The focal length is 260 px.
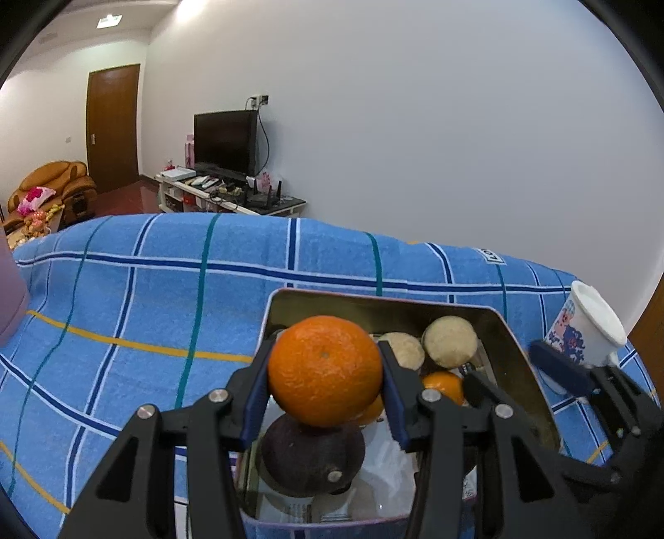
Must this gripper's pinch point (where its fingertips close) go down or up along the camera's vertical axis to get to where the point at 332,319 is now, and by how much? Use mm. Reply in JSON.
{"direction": "up", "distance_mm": 20}

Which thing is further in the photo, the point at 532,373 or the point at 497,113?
the point at 497,113

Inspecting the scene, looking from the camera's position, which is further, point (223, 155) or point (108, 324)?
point (223, 155)

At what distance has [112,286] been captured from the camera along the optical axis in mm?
183

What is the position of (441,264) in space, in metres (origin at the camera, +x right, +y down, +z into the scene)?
(0.117, -0.020, 0.235)

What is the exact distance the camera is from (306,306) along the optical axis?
191mm

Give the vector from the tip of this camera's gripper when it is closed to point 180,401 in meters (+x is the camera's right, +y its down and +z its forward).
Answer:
(-0.098, 0.045, 0.009)

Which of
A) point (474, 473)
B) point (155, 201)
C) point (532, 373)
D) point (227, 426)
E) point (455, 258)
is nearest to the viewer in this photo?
point (227, 426)

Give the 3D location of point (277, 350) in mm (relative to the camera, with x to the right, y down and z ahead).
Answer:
(-18, 26, 95)

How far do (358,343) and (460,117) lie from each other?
45.42 inches

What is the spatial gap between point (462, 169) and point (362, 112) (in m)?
0.55

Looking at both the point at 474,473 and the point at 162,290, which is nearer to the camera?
the point at 474,473

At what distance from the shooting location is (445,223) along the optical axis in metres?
1.05

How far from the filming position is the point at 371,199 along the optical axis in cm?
122.6

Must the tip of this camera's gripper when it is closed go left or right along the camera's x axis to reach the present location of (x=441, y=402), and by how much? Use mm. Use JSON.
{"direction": "right", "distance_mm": 39}

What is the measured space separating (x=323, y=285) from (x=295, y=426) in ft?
0.42

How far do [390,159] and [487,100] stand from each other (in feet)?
1.85

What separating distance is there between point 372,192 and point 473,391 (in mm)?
1231

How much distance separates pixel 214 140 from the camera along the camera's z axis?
151.8cm

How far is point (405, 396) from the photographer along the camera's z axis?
0.08m

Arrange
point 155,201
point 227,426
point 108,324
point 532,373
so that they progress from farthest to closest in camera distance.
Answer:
point 155,201 > point 108,324 > point 532,373 > point 227,426

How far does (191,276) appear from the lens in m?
0.20

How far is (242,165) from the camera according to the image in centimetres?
147.1

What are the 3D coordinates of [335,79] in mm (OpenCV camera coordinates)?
(61, -1070, 1007)

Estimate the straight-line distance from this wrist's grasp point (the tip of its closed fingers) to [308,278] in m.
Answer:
0.09

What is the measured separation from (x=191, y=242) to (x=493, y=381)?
0.30m

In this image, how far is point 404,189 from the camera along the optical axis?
110.1cm
